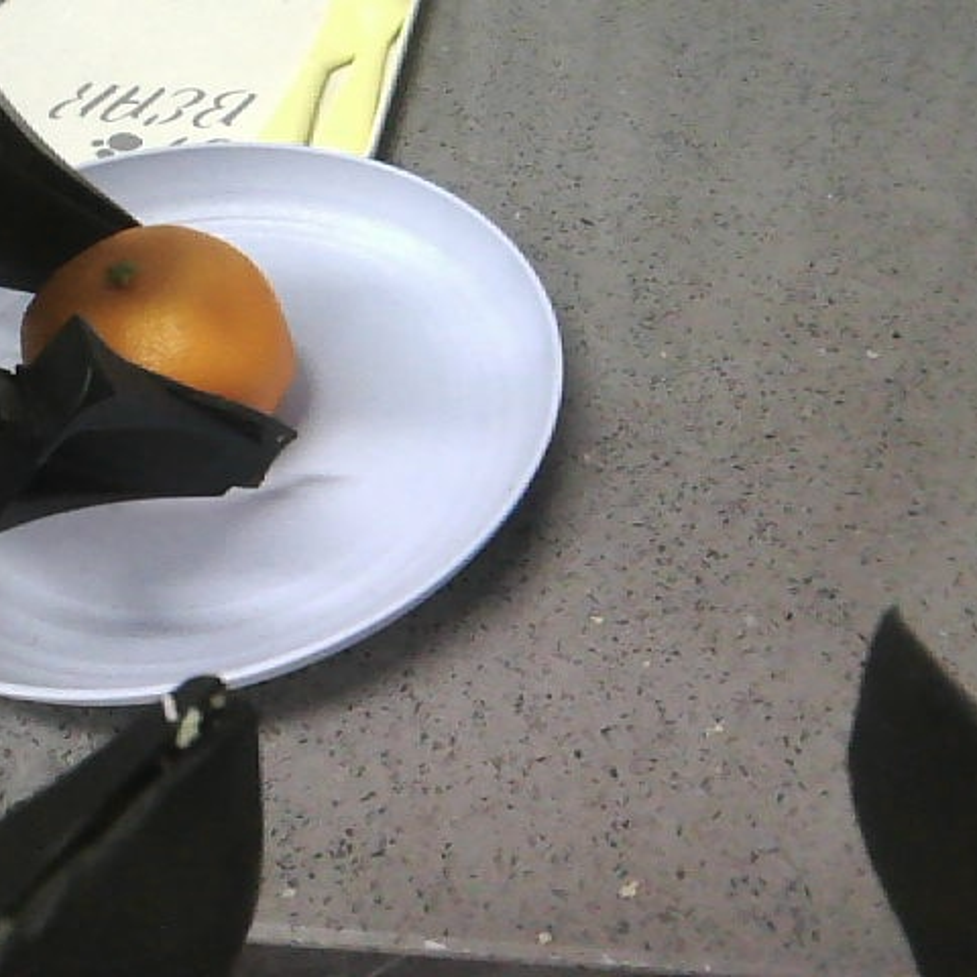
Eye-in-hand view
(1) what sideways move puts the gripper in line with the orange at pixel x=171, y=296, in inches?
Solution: 3.9 in to the left
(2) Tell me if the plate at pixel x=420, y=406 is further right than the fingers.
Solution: No
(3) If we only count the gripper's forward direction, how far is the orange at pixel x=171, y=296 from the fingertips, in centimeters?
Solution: 17.1 cm
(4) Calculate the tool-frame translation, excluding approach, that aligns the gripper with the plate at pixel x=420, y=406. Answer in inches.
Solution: 1.6 in to the left, 1.0 in down
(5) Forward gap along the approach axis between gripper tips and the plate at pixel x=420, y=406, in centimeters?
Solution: 21.4 cm
